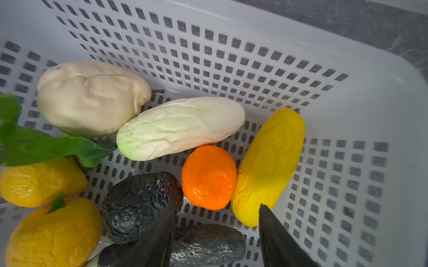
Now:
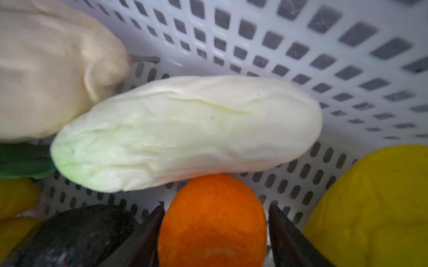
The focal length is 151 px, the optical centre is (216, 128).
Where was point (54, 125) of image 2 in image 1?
[119, 124]
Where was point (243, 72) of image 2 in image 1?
[210, 95]
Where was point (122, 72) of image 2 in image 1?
[148, 97]
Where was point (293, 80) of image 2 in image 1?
[231, 97]
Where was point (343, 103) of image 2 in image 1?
[254, 105]
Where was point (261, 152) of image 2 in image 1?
[219, 126]
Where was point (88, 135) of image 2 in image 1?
[139, 126]
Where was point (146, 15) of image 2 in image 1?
[163, 72]
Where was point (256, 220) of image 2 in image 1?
[221, 161]
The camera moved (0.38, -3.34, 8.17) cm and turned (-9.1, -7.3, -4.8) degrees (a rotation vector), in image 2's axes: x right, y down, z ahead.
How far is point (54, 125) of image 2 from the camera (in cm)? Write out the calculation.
Same point in image 1: (119, 124)
Lens distortion: small
Corrected for the turn = (119, 124) rotated by (9.1, 7.3, 4.8) degrees = (144, 94)
Shift in x = 144 − 54 = 90 px
Pixels from centre = 144 − 216 = -72 px
Depth = (focal length × move right − pixels from centre × move ahead) / shift = (151 × 0.38 − (-72) × 8.17) / 90 = (57.38 − (-588.24)) / 90 = 645.62 / 90 = 7.2 cm
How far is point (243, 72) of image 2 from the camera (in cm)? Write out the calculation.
Same point in image 1: (210, 95)
Lens distortion: small
Corrected for the turn = (210, 95) rotated by (9.1, 7.3, 4.8) degrees = (233, 69)
Shift in x = 233 − 243 = -10 px
Pixels from centre = 233 − 216 = 17 px
Depth = (focal length × move right − pixels from centre × move ahead) / shift = (151 × 0.38 − 17 × 8.17) / (-10) = (57.38 − 138.89) / (-10) = -81.51 / (-10) = 8.2 cm
